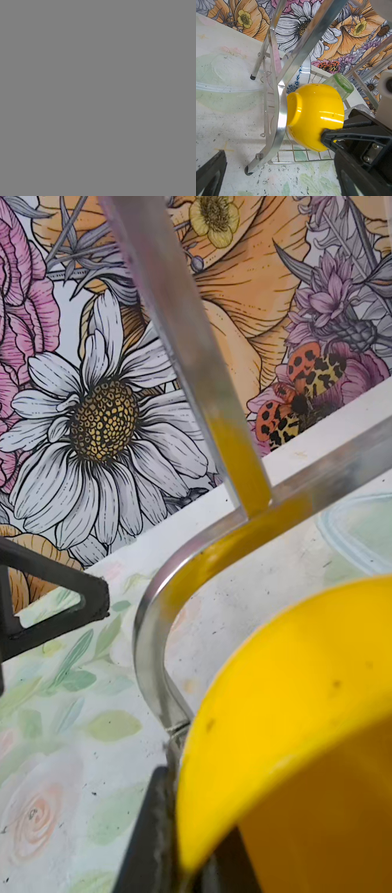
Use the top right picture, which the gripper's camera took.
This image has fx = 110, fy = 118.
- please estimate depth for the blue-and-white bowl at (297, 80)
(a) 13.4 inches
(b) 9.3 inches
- (b) 9.3 inches
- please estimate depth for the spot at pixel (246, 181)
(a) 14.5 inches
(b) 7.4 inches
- (b) 7.4 inches
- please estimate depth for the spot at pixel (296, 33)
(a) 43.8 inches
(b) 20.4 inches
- (b) 20.4 inches
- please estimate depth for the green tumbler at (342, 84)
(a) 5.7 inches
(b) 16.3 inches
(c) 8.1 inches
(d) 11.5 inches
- (d) 11.5 inches
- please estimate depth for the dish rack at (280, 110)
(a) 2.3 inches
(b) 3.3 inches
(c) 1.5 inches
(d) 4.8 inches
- (d) 4.8 inches
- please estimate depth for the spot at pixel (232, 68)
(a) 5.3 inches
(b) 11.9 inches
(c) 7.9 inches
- (b) 11.9 inches
